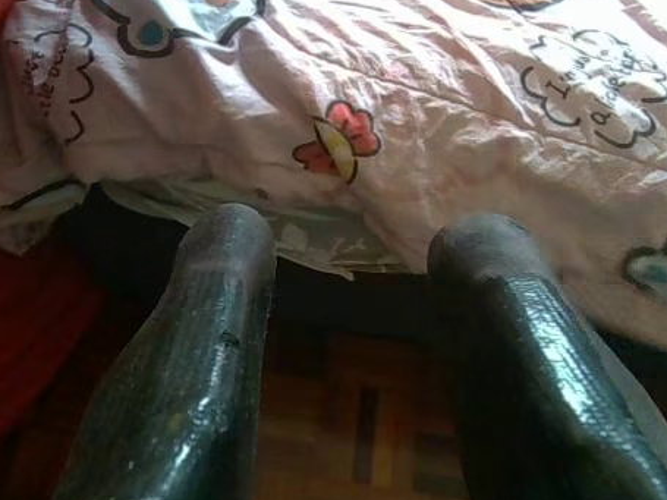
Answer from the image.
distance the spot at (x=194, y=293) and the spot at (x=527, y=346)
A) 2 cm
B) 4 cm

B) 4 cm

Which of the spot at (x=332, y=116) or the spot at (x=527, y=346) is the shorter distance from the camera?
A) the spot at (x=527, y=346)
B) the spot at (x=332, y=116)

A) the spot at (x=527, y=346)

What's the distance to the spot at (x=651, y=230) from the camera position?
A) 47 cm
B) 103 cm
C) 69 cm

A) 47 cm

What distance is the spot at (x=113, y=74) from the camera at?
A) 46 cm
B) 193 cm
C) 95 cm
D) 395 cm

A) 46 cm

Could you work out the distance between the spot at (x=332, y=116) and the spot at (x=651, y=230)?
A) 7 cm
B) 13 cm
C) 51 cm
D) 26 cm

D) 26 cm

